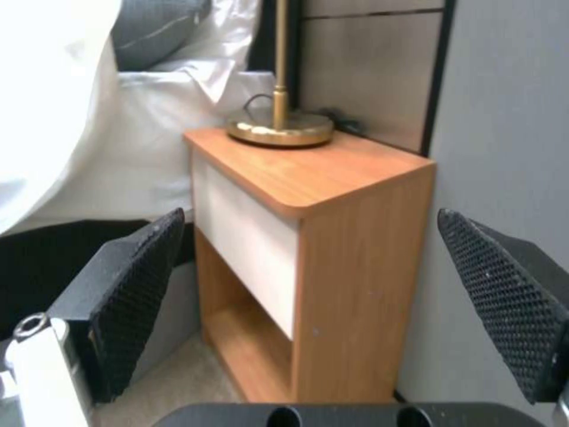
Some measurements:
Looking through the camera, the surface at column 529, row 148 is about 46 centimeters away.
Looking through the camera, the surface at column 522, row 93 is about 46 centimeters away.
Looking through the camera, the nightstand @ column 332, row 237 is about 42 centimeters away.
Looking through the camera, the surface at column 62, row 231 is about 54 centimeters away.
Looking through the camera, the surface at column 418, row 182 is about 55 centimeters away.
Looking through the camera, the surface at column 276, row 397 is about 65 centimeters away.
